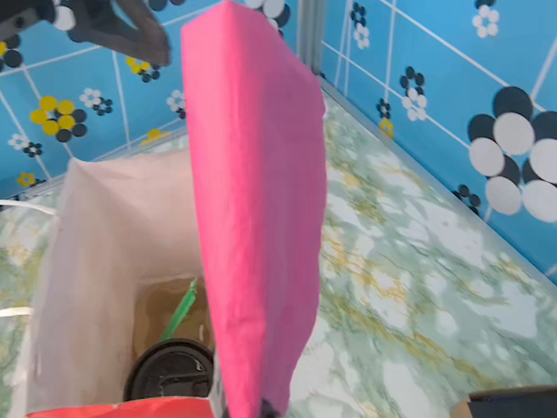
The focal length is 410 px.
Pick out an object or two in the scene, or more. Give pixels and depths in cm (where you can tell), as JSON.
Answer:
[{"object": "green stick", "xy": [180, 308]}, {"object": "pink sheet", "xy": [256, 186], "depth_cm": 8.8}, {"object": "bag", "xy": [118, 243], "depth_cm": 44.7}]

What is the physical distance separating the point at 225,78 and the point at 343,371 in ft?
1.575

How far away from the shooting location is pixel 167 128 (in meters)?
0.838

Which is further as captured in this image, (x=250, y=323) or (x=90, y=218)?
(x=90, y=218)

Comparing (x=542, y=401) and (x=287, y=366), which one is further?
(x=542, y=401)

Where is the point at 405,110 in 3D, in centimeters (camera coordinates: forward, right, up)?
(73.3, 22.0, 16.4)

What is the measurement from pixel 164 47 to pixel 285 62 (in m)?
0.090

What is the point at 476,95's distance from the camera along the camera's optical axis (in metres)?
0.602

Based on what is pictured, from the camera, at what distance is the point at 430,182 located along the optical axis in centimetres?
69.5

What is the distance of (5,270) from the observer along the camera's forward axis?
1.932 ft

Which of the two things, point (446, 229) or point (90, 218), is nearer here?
point (90, 218)

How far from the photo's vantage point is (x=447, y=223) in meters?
0.643

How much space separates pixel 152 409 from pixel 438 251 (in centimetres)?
48.3

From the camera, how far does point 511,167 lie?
0.600 metres

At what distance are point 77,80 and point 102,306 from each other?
1.433ft

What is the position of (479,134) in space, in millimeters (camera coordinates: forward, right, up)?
(625, 291, 105)

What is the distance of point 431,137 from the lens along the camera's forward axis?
0.706 meters

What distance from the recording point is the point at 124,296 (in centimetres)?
47.8
